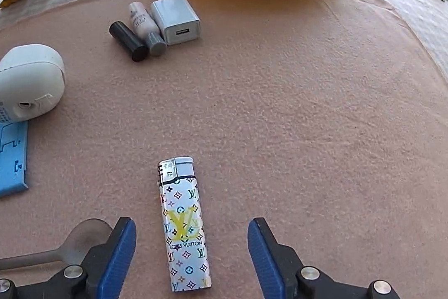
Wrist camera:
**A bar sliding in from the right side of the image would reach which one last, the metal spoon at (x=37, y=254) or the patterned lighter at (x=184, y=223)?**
The metal spoon.

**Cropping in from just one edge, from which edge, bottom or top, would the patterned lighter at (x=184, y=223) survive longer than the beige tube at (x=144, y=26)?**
Top.

